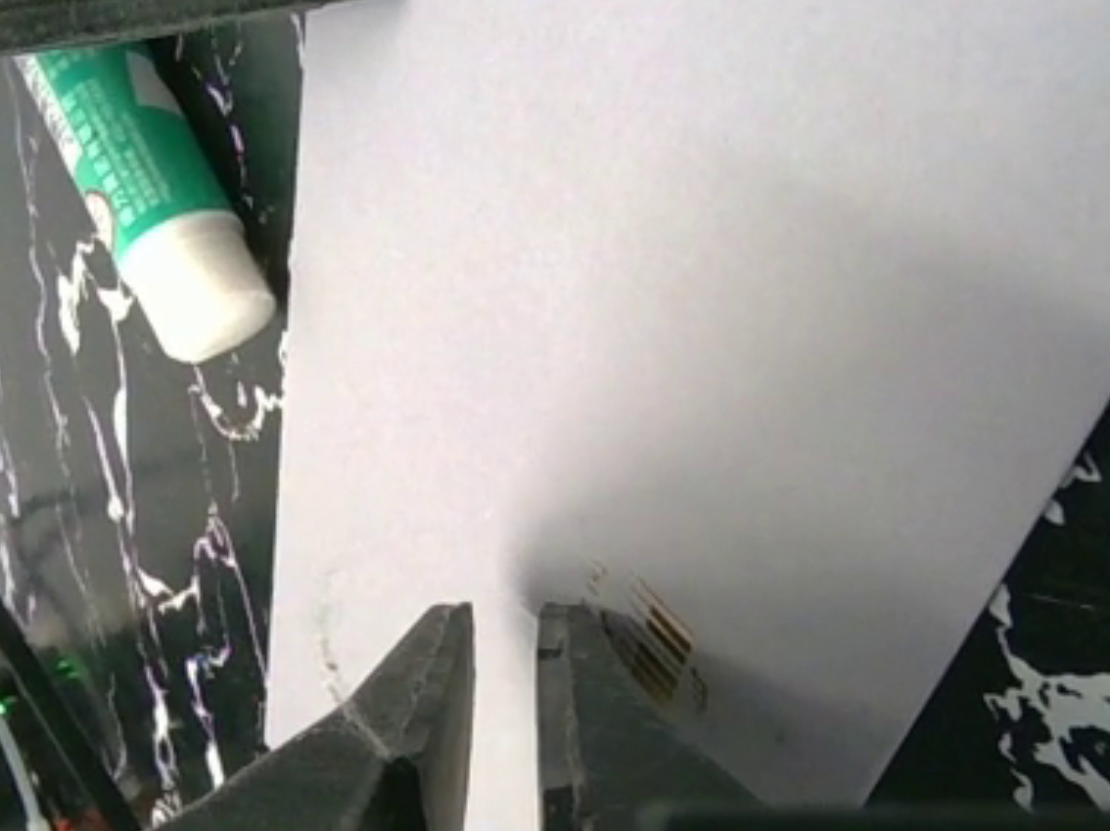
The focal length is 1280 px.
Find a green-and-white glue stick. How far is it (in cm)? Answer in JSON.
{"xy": [162, 215], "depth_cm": 18.5}
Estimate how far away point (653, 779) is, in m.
0.089
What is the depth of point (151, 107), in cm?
18.9
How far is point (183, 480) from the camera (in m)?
0.258
